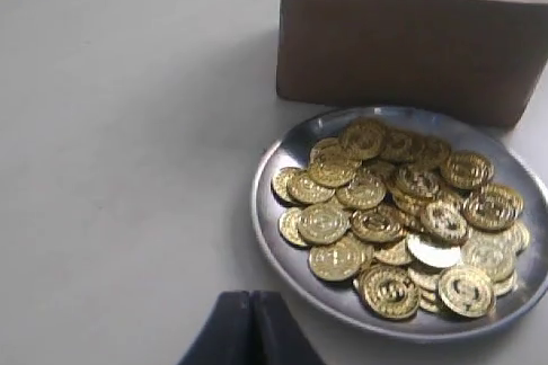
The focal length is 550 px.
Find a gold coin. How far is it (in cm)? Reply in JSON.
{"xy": [463, 285], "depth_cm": 33.3}
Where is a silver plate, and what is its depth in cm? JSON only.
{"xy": [537, 265], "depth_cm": 34.1}
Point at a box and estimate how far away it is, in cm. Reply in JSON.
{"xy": [447, 26], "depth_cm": 39.0}
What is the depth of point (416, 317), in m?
0.32
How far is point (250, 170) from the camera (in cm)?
41.3
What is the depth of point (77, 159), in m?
0.42
